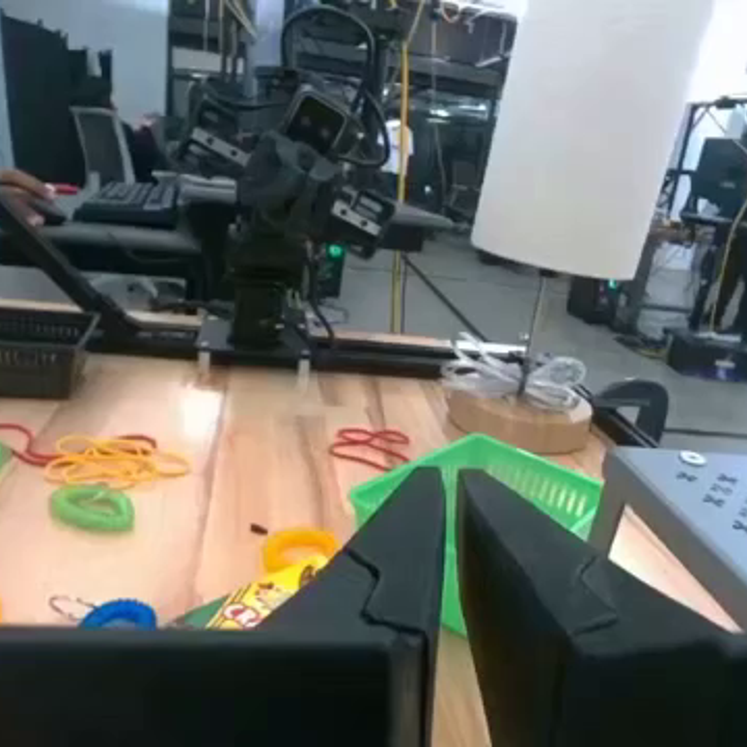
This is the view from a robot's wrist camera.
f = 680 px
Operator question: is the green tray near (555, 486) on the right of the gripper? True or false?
True
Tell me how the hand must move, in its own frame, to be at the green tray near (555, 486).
97 millimeters right, 178 millimeters down, 313 millimeters forward
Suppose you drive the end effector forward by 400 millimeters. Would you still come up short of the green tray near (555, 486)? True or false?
False
